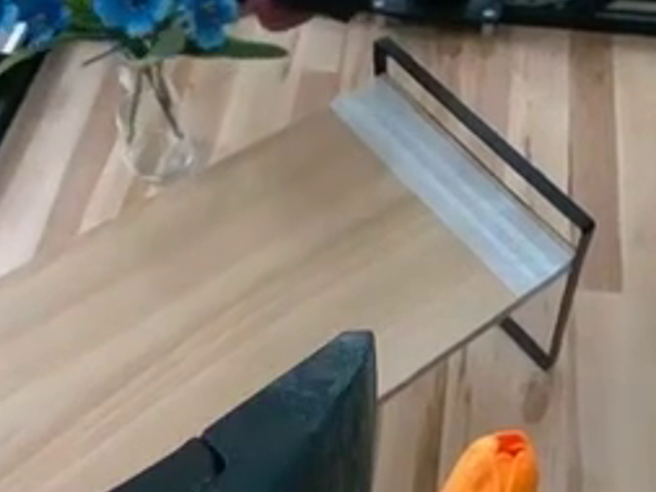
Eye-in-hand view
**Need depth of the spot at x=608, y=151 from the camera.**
72.5 cm

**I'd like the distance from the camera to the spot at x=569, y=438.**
58.2 cm

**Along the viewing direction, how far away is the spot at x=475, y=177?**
53.3 cm

